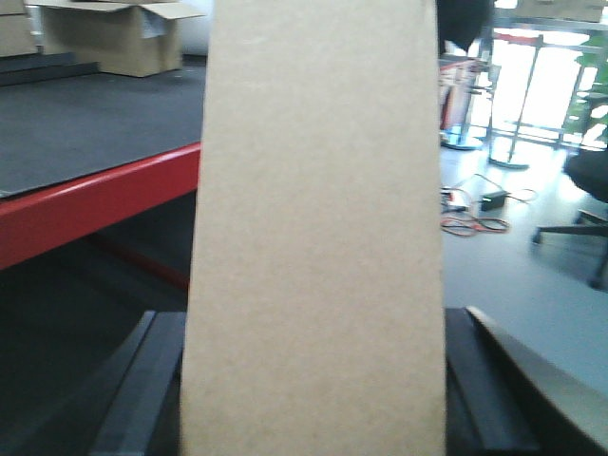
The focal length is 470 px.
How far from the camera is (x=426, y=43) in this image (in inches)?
3.54

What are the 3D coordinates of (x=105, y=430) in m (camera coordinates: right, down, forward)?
(-0.029, 0.032, 0.069)

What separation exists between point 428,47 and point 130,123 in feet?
3.130

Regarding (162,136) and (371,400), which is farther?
(162,136)

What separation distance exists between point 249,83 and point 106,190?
0.929m

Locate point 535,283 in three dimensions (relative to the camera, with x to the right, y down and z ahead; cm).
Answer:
(93.9, 28.9, 190.6)

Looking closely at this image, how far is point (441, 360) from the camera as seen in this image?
0.083 m

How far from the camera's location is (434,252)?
0.085 m

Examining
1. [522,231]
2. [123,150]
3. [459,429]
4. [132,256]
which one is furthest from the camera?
[522,231]

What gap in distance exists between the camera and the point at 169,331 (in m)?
0.095

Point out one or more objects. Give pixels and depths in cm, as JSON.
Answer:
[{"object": "plain tan cardboard box", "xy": [317, 229], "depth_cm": 8.5}]

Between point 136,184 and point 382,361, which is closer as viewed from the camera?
point 382,361

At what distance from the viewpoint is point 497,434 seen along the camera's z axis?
7.2cm

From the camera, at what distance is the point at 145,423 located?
0.234 feet

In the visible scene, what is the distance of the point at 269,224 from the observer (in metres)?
0.086

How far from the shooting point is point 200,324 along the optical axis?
0.276 ft

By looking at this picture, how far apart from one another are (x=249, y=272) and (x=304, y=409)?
25 mm

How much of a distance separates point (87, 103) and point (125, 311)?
1.025 metres
